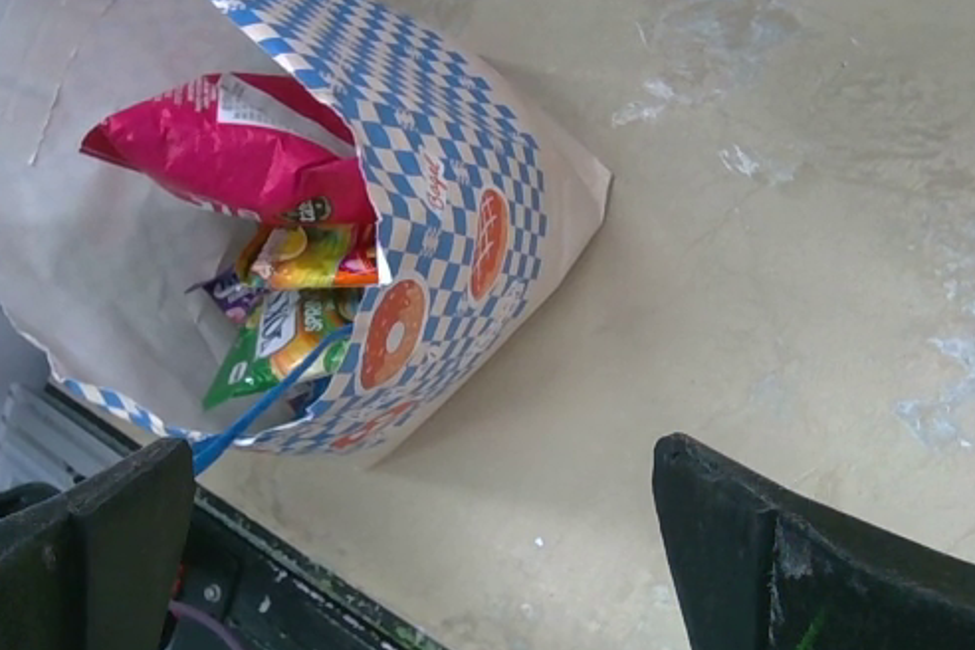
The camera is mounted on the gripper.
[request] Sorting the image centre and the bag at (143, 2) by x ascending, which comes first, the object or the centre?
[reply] the object
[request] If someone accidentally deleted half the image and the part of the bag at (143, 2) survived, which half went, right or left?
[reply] right
